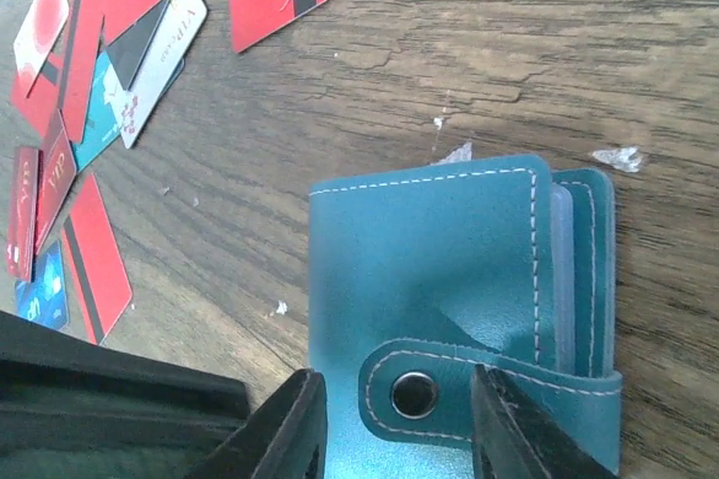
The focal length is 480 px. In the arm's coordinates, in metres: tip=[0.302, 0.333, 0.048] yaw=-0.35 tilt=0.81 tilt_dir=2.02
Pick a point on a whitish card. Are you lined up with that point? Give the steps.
Whitish card: pixel (160, 47)
Going straight down, the gripper lands at: (398, 397)
Offset right in the image ~ -0.158 m
Offset up in the image ~ 0.130 m
Image right, in the arm's axes = (cos(yaw), sin(yaw)) = (cos(-0.35), sin(-0.35)) = (0.939, -0.343)
Image up, in the arm's axes = (-sin(yaw), cos(yaw)) = (0.343, 0.939)
Move = offset right * image right + offset up * image up = -0.158 * (0.939, -0.343) + 0.130 * (0.343, 0.939) = (-0.104, 0.176) m
Goal = tip + move = (0.302, 0.333) + (-0.104, 0.176) = (0.198, 0.509) m
Distance to move = sqrt((-0.104)**2 + 0.176**2) = 0.204 m
Lined up (within 0.02 m)? 0.204 >= 0.02, so no
